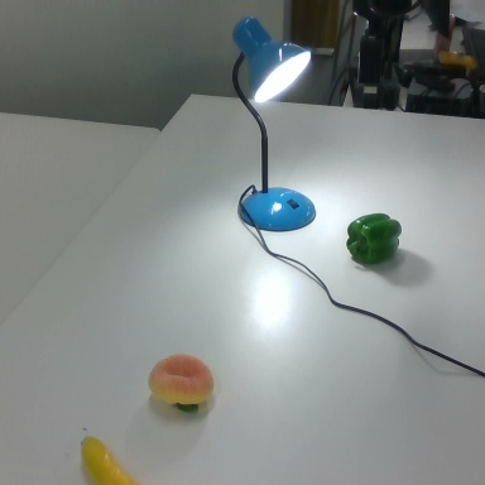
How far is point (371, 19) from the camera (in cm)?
96.2
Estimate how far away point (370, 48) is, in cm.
95.3
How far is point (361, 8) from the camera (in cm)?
96.4
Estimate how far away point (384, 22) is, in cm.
95.9
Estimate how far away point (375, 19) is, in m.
0.960
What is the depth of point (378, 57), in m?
0.955
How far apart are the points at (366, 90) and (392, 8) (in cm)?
10.3
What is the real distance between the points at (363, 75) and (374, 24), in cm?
6.2
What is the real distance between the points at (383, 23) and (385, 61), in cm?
4.7
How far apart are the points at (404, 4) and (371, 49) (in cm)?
6.8
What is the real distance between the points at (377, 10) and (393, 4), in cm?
2.0
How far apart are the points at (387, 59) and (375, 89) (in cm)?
3.8
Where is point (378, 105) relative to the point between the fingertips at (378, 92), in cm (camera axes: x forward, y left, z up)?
-4.0, 1.0, -2.8
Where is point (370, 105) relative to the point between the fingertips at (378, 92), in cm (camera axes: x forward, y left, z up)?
-4.3, 2.1, -2.8
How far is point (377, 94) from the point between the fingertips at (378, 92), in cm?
5.6
